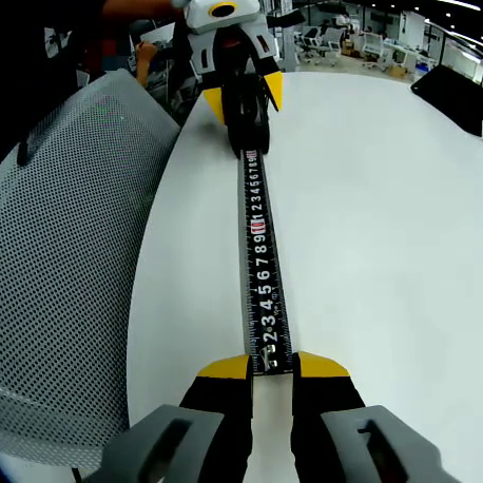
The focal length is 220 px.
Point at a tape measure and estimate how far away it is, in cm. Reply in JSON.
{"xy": [269, 345], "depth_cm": 11.4}
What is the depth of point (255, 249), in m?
0.15
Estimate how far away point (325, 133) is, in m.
0.25
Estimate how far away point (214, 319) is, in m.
0.14
